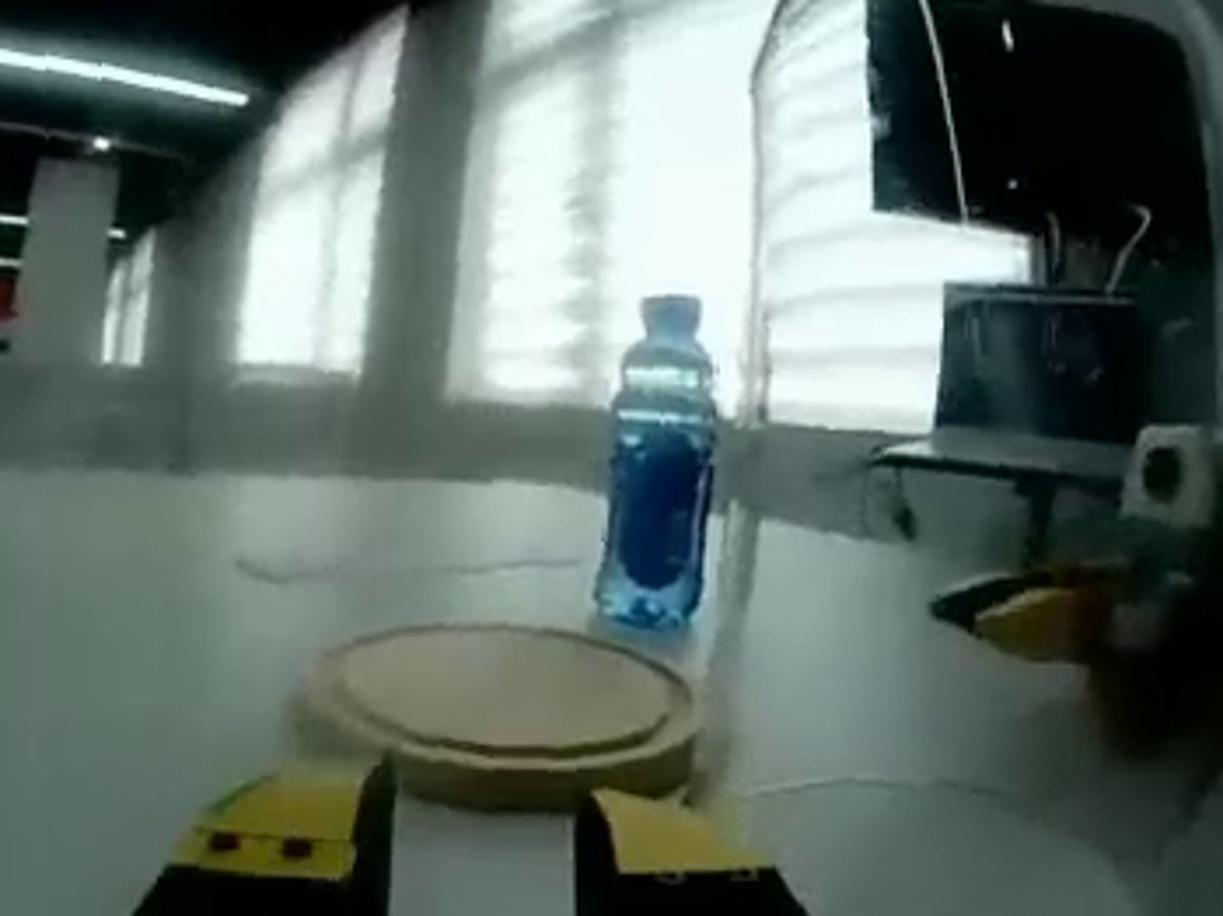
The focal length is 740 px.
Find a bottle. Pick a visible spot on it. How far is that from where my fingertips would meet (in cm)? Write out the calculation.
Where the fingertips would meet: at (502, 758), depth ≈ 12.4 cm
Bottle: at (658, 414), depth ≈ 46.4 cm
Ahead = object depth - fingertip depth = 46.4 - 12.4 = 34.0 cm
Right of the fingertips ≈ 9.2 cm
Down from the fingertips ≈ -8.7 cm
Total distance = sqrt(ahead^2 + right^2 + down^2) = sqrt(34.0^2 + 9.2^2 + (-8.7)^2) = 36.3 cm
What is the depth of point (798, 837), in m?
0.202
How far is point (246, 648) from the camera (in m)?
0.365
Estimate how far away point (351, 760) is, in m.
0.251
